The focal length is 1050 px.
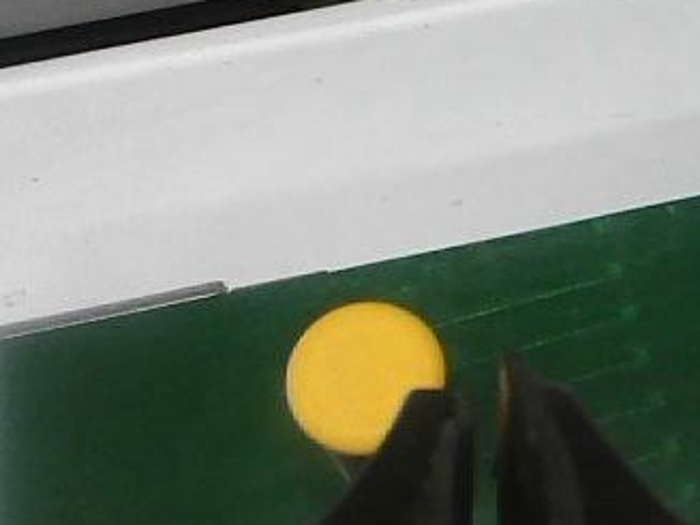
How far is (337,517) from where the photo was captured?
0.089 metres

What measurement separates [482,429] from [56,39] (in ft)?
0.933

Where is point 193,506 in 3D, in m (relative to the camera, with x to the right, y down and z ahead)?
(-0.045, 0.072, 0.323)

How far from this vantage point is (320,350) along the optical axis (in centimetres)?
25.4

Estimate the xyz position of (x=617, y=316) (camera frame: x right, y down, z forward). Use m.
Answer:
(0.085, 0.017, 0.329)

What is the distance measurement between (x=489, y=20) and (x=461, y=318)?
0.189 metres

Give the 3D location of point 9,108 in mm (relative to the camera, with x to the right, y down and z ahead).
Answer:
(-147, -68, 481)

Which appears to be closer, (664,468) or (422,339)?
(422,339)

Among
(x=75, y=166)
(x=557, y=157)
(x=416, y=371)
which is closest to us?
(x=416, y=371)

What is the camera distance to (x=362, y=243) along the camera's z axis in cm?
42.8

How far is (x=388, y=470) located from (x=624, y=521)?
0.023 meters

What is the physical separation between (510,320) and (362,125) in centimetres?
15.1

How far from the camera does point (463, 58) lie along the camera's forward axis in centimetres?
46.4

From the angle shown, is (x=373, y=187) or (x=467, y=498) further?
(x=373, y=187)

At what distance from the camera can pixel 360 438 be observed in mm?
241

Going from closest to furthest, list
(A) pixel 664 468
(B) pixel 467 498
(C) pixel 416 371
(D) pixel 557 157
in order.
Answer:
(B) pixel 467 498, (C) pixel 416 371, (A) pixel 664 468, (D) pixel 557 157

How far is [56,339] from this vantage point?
0.351 metres

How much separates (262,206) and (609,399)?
181 millimetres

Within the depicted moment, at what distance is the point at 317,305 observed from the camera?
343 mm

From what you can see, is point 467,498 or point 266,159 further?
point 266,159

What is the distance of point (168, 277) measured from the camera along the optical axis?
43.3 cm

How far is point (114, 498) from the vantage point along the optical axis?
1.073 ft

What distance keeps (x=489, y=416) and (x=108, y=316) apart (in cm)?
12.7
